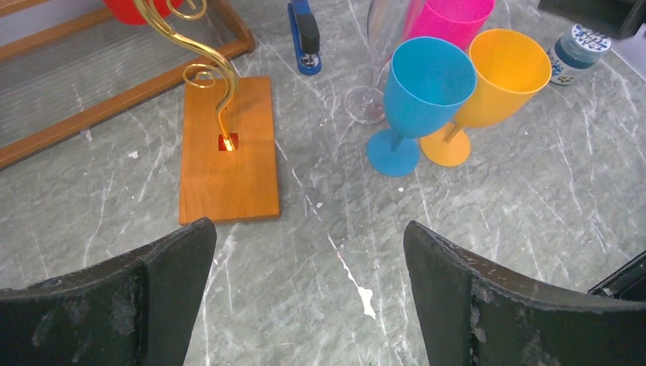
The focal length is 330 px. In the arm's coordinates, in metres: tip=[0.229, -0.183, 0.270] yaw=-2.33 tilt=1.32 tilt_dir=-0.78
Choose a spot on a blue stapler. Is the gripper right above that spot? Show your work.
Blue stapler: pixel (305, 34)
Spot straight below the gripper: (301, 291)
Error right in the image ≈ -0.007 m
Error up in the image ≈ 0.335 m
Image right, in the arm's axes = (cos(yaw), sin(yaw)) = (cos(-2.33), sin(-2.33)) = (-0.688, -0.725)
Image up, in the arm's axes = (-sin(yaw), cos(yaw)) = (0.725, -0.688)
Move = error right × image right + error up × image up = -0.007 × (-0.688, -0.725) + 0.335 × (0.725, -0.688) = (0.248, -0.225) m
Goal = tip + move = (0.229, -0.183) + (0.248, -0.225) = (0.477, -0.408) m
Distance to move = √(0.248² + (-0.225)²) = 0.335 m
Lined up (within 0.02 m)? 0.335 ≥ 0.02, so no
